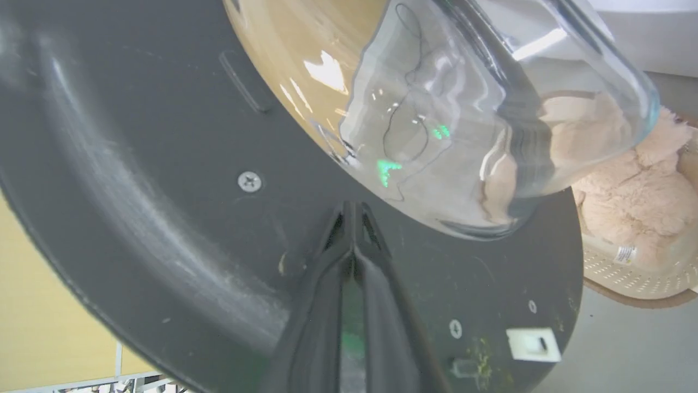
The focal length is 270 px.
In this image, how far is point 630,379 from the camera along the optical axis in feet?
1.31

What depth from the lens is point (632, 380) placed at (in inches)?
15.66

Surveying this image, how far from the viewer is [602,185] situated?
371 mm

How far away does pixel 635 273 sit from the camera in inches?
12.90

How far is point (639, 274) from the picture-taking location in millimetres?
320

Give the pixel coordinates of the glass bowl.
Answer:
(463, 109)

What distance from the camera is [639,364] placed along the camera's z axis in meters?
0.40

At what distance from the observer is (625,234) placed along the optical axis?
1.196 feet
